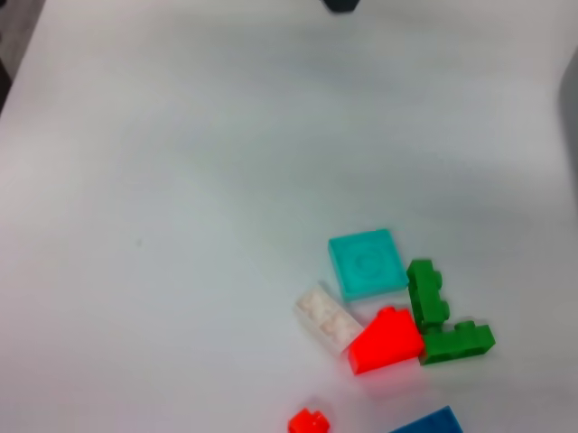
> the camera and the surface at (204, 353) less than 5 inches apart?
no
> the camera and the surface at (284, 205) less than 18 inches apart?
yes
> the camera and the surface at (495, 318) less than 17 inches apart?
yes
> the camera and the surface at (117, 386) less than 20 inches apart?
yes
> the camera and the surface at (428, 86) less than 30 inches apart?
yes
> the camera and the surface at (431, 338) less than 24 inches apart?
yes
